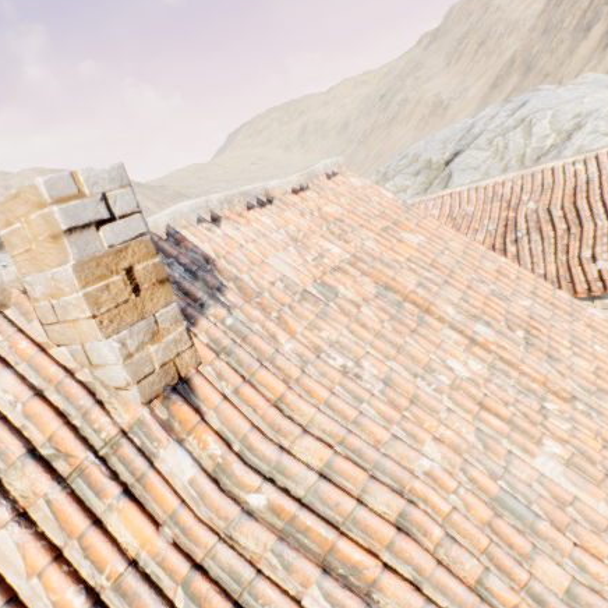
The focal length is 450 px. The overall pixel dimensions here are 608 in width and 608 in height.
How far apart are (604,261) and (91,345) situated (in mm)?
7690

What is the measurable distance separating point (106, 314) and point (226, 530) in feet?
3.76

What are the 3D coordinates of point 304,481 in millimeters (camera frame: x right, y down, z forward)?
(-7, 896, 2281)

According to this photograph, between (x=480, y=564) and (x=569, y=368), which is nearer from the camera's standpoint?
(x=480, y=564)

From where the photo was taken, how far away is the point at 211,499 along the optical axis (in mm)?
2005

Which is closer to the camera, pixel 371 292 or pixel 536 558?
pixel 536 558

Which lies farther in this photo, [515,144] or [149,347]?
[515,144]

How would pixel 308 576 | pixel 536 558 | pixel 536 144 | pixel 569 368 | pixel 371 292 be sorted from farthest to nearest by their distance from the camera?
pixel 536 144
pixel 569 368
pixel 371 292
pixel 536 558
pixel 308 576

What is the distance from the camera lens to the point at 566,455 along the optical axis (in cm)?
330

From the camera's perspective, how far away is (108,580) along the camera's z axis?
1.65m

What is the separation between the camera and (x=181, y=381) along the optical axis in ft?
8.10

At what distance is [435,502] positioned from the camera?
8.26 ft

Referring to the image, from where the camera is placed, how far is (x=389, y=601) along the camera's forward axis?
6.69 feet

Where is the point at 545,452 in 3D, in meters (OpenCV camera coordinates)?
(1.61, 1.00, 3.19)

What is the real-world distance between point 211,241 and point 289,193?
169 cm

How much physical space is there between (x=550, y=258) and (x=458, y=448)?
6.03 metres

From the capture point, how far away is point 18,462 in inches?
70.1

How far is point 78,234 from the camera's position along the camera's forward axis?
2015mm

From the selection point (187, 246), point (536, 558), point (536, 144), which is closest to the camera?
point (536, 558)

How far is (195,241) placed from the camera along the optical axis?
356cm

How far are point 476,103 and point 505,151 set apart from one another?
54.2 m

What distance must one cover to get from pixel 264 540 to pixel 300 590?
0.24 meters

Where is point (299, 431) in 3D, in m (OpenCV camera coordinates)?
(-0.04, 0.70, 2.48)
